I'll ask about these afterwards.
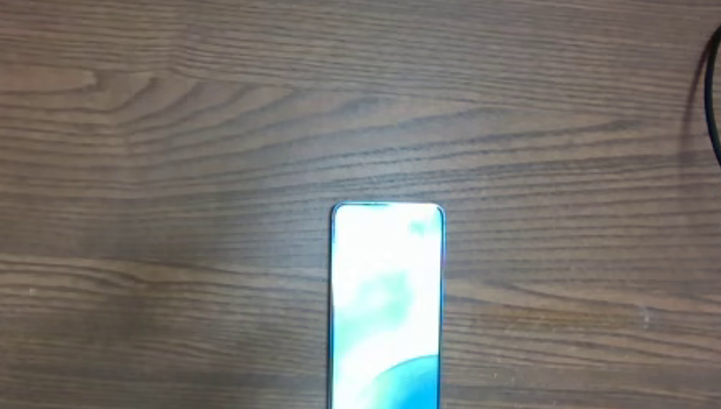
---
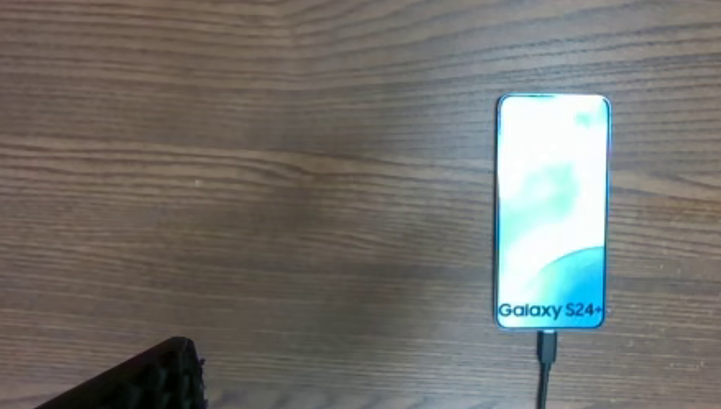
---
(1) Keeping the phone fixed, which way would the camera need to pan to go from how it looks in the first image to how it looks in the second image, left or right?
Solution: left
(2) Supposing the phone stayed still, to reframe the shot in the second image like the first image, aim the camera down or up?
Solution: up
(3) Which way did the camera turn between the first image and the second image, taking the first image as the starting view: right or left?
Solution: left
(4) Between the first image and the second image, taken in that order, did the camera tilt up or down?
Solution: down
